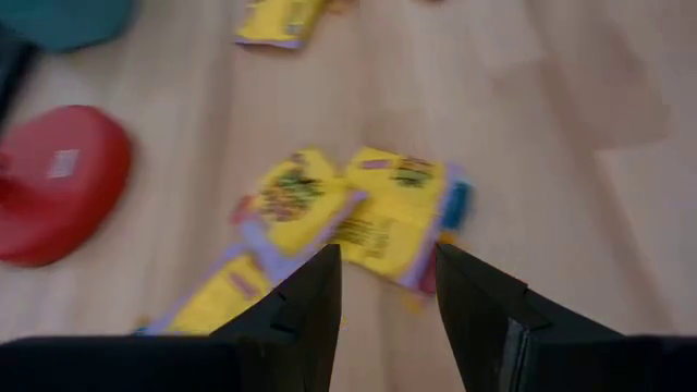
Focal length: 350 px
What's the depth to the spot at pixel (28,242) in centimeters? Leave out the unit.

26.1

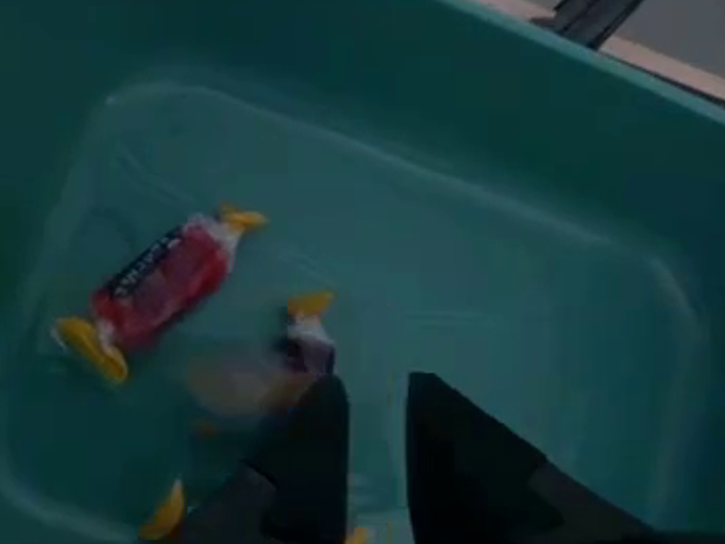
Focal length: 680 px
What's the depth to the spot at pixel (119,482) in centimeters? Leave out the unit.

14.9

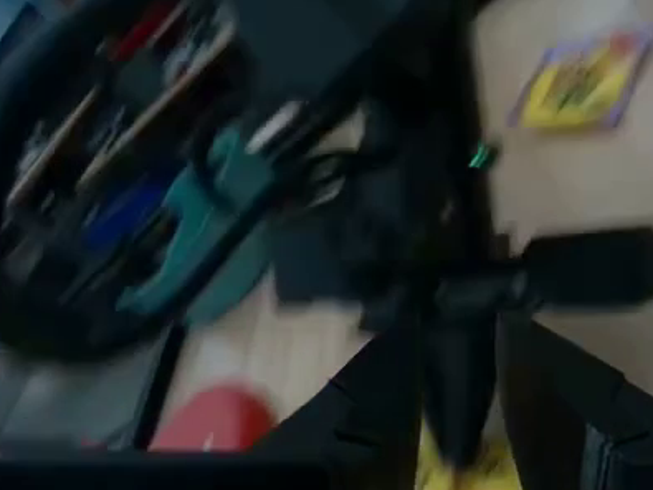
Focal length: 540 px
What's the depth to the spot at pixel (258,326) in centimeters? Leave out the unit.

49.0

